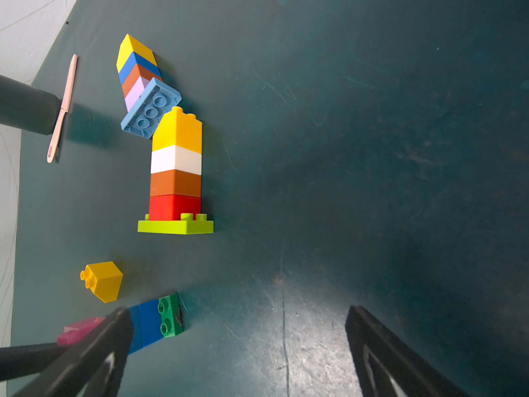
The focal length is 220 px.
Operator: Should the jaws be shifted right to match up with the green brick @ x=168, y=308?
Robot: No.
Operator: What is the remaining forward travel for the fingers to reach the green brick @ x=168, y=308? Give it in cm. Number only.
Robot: 7.4
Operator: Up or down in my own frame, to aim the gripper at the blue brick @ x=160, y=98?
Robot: up
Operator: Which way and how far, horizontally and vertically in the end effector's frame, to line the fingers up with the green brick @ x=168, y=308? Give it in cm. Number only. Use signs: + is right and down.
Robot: [-5.9, 8.6]
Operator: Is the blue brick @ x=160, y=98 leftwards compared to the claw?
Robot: Yes.
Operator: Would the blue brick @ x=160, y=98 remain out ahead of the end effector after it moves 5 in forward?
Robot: Yes.
